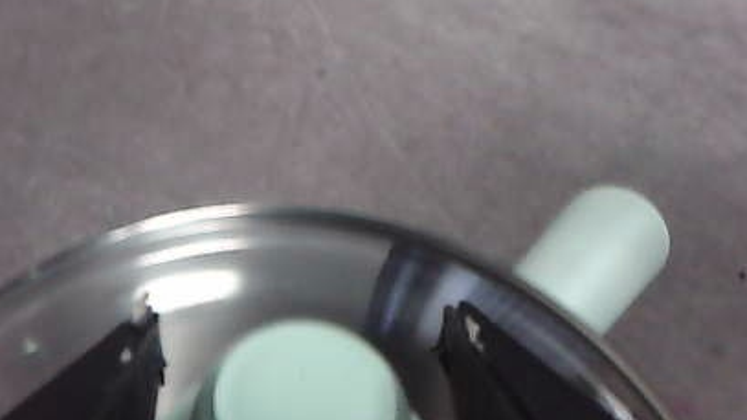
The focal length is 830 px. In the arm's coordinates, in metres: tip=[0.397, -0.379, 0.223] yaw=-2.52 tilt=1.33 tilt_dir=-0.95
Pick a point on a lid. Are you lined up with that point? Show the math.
Lid: pixel (221, 270)
Going straight down, the gripper lands at: (312, 340)
Offset right in the image: about -0.021 m
Offset up in the image: about 0.058 m
Image right, in the arm's axes = (cos(yaw), sin(yaw)) = (cos(-2.52), sin(-2.52)) = (-0.813, -0.582)
Image up, in the arm's axes = (-sin(yaw), cos(yaw)) = (0.582, -0.813)
Move = offset right * image right + offset up * image up = -0.021 * (-0.813, -0.582) + 0.058 * (0.582, -0.813) = (0.051, -0.035) m
New position = tip + move = (0.397, -0.379) + (0.051, -0.035) = (0.448, -0.414) m
Distance to move = sqrt(0.051^2 + (-0.035)^2) = 0.062 m
Lined up (within 0.02 m)? 0.062 >= 0.02, so no
